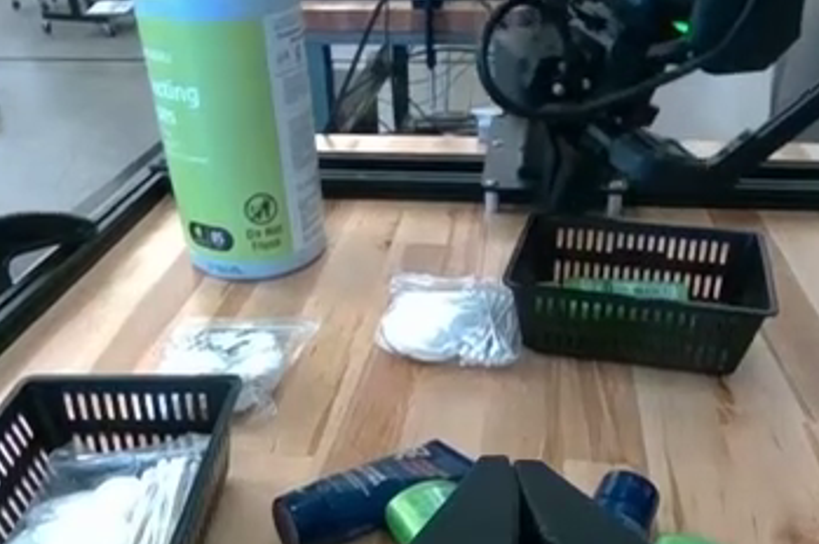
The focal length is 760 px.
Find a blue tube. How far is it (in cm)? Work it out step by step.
Location: (327, 512)
Opposite edges: (277, 533), (467, 457)
Size in pixels = sqrt((467 - 277)^2 + (533 - 457)^2) = 205 px
Real size: about 10.3 cm
Distance = focal length * real size / size in pixels = 760 * 10.3 / 205 = 38.2 cm
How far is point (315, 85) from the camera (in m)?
1.81
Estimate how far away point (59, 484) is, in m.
0.37
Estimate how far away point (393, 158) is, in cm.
74.8
